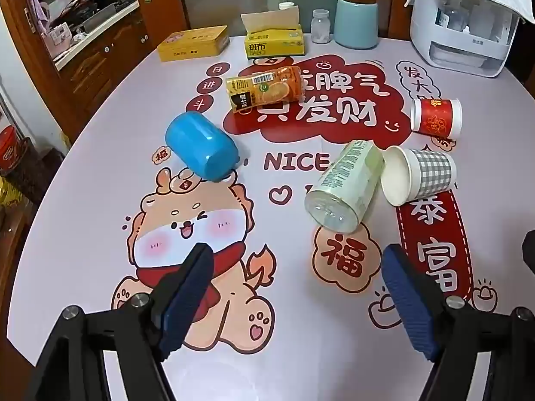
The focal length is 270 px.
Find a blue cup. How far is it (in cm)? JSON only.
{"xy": [201, 147], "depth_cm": 32.3}
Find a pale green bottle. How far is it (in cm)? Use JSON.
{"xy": [346, 186], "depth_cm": 26.5}
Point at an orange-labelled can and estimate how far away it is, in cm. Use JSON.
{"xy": [264, 88], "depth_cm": 40.5}
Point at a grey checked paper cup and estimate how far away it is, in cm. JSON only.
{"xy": [418, 173], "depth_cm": 27.4}
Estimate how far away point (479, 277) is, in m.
0.251
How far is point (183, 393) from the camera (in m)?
0.190
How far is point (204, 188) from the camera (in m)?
0.348
